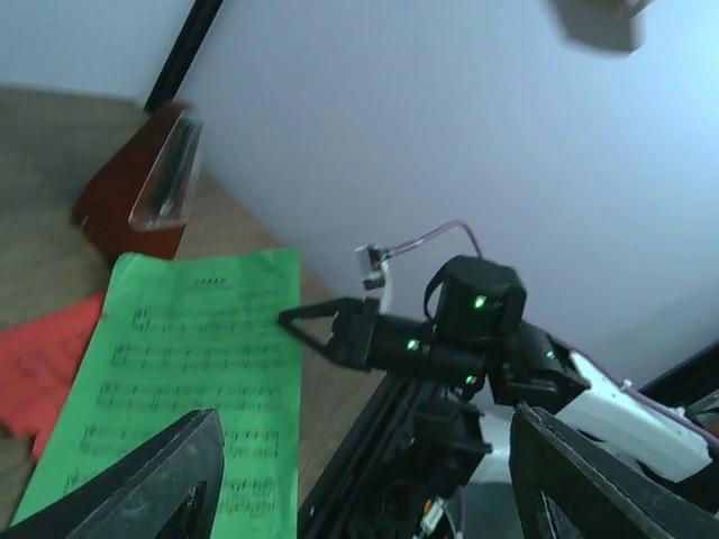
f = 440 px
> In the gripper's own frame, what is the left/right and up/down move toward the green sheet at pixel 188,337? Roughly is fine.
To line the gripper up with the green sheet at pixel 188,337 in its own frame, it should move 7 in to the left and 7 in down.
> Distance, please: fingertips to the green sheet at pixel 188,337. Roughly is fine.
The separation between the fingertips and the green sheet at pixel 188,337 measures 16 in.
